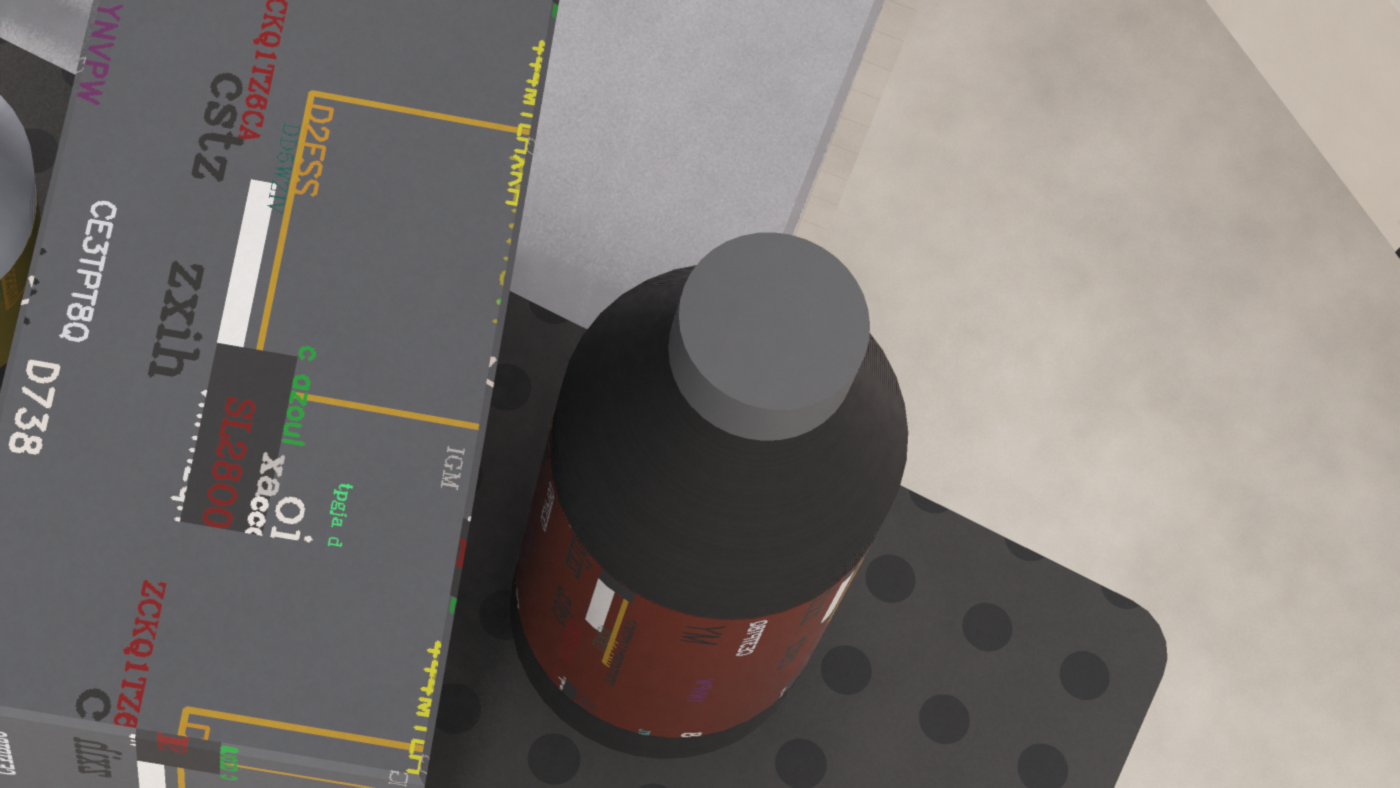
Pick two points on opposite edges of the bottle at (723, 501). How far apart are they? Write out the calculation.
Real size ≈ 5.7 cm
Endpoints: (553, 416), (857, 568)
Size in the image = √((857 − 553)² + (568 − 416)²) = 340 px
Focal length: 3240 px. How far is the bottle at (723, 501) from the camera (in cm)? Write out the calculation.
Distance from the camera = focal length × real size / size in the image = 3240 × 5.7 / 340 = 54.3 cm
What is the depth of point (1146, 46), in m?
1.673
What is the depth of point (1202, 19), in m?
1.684
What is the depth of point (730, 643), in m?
0.557
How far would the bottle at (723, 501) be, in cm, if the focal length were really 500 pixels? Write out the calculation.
Distance from the camera = focal length × real size / size in the image = 500 × 5.7 / 340 = 8.4 cm
